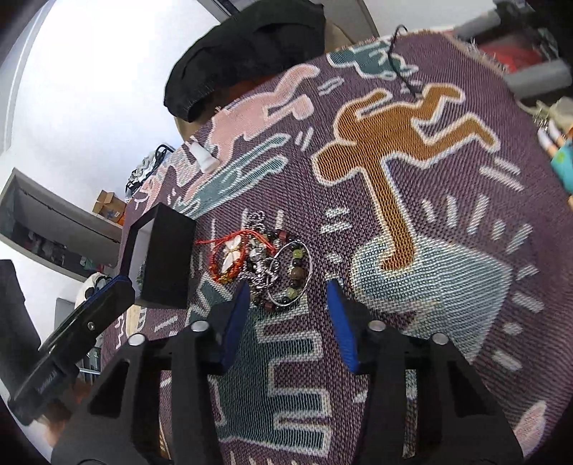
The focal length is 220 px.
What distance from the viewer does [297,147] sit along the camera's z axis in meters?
0.225

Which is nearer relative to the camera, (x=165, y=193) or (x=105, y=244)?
(x=165, y=193)

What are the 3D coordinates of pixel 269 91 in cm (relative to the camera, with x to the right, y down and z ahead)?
(-2.7, -21.6, 29.6)

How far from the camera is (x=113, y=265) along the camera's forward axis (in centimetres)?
262.0

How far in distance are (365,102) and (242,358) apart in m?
0.280

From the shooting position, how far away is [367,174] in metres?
0.169

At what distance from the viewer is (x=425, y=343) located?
6.6cm

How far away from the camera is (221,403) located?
0.151 metres

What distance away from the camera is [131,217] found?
455 mm

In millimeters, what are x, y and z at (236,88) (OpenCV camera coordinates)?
(-125, -351, 459)

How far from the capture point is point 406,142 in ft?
0.522

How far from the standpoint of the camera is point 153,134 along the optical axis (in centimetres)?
150.5

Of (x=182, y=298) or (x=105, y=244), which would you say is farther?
(x=105, y=244)

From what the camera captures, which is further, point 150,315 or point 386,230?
point 150,315

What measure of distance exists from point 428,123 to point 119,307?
28.2cm

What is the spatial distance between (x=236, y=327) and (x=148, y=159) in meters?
1.988

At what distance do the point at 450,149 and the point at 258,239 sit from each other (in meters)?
0.186

